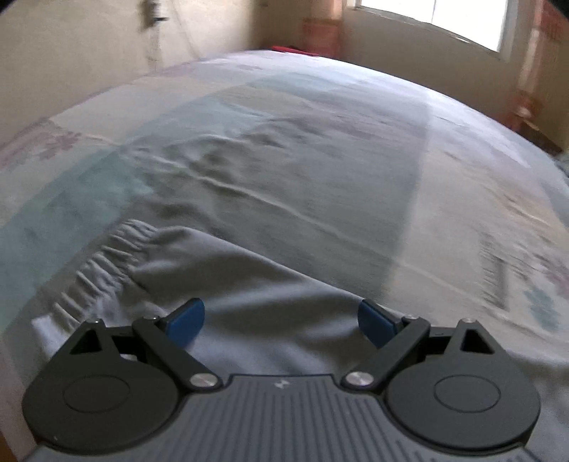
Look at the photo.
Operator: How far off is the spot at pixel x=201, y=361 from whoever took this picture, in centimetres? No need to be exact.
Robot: About 14cm
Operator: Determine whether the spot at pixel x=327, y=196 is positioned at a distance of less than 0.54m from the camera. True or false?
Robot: True
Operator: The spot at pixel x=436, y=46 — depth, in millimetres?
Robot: About 1449mm
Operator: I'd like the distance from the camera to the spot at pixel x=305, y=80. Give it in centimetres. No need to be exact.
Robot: About 60cm
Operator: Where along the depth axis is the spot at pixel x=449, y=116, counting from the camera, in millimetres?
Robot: About 596mm
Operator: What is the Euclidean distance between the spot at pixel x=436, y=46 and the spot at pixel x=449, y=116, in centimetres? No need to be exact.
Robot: About 168cm
